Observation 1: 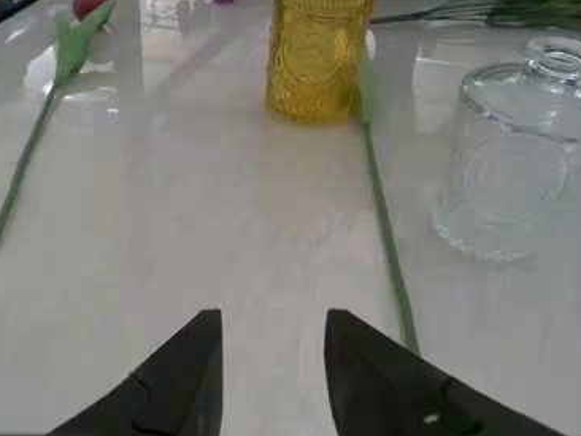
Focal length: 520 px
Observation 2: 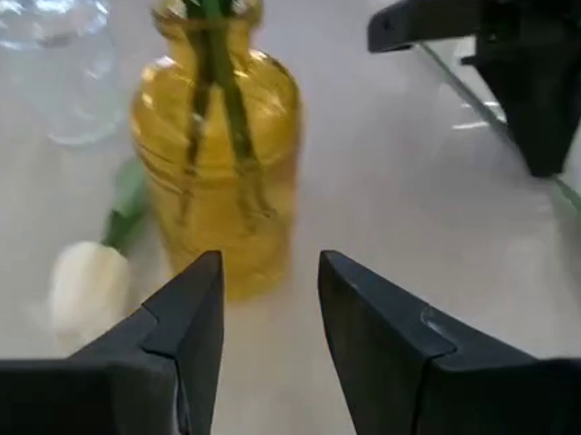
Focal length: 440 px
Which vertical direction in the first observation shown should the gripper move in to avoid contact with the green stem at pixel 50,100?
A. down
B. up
A

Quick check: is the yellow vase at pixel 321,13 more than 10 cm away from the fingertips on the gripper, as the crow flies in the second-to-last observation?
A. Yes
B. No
A

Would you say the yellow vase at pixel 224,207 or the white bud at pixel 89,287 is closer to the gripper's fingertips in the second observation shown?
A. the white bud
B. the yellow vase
B

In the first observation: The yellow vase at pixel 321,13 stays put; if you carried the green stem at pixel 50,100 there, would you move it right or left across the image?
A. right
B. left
A

